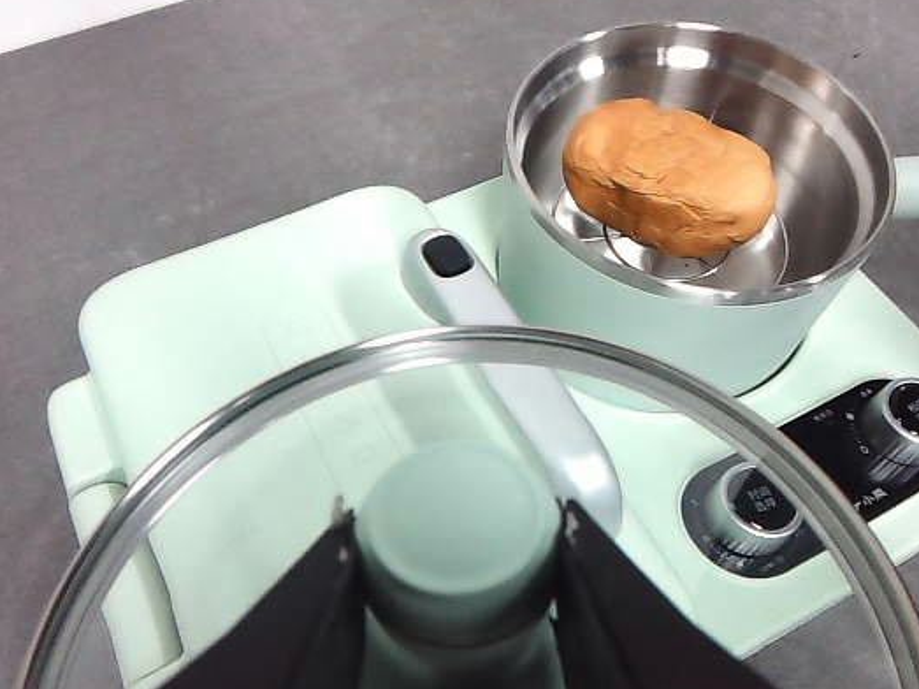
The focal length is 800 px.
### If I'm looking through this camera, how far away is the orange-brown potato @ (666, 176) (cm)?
The depth is 33.0 centimeters.

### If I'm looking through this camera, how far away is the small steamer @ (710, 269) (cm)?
The depth is 36.6 centimeters.

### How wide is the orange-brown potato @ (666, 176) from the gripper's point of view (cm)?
Roughly 5.9 centimeters.

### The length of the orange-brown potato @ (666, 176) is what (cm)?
9.1 centimeters end to end.

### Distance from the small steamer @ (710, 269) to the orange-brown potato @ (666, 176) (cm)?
I'd say 5.8 centimeters.

